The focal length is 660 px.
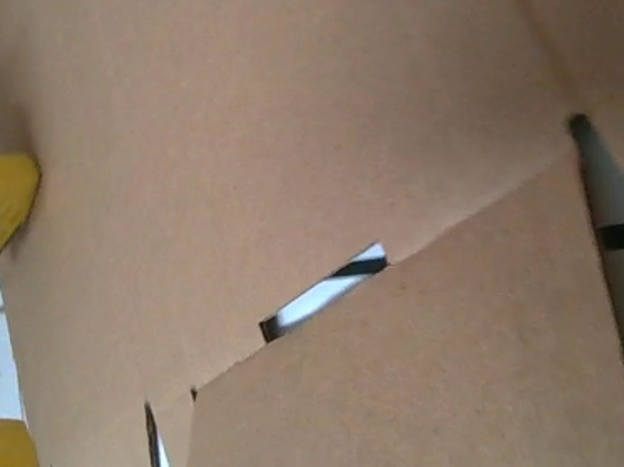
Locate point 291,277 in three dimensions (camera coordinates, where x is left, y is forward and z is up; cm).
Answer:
(0.5, 17.9, -1.2)

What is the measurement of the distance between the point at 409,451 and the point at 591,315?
0.048m

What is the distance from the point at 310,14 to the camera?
0.163 meters

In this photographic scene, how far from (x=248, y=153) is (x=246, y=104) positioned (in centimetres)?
1.4

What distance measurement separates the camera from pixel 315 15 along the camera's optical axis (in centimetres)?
16.1

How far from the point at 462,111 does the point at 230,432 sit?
0.117m

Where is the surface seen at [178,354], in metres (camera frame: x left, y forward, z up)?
(0.048, 0.243, -0.043)

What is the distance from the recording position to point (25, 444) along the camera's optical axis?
3.71 inches

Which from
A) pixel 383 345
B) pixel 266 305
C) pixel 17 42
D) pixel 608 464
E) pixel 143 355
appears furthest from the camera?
pixel 17 42

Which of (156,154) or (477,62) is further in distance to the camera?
(156,154)

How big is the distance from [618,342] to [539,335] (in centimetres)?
1.4

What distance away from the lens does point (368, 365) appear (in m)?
0.148

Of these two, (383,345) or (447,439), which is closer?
(447,439)

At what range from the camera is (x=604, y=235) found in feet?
0.343

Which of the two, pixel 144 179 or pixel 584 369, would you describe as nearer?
pixel 584 369

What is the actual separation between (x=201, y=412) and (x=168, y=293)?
51 mm

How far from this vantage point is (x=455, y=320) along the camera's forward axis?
128 mm

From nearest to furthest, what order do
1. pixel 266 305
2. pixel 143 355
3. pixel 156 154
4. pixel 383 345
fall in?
pixel 383 345 < pixel 266 305 < pixel 156 154 < pixel 143 355

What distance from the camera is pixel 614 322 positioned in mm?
101

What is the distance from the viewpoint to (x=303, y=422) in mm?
163

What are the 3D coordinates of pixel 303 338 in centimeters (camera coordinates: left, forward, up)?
(0.2, 17.2, -2.7)

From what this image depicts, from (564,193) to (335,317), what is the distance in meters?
0.070

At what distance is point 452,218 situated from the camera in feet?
0.431
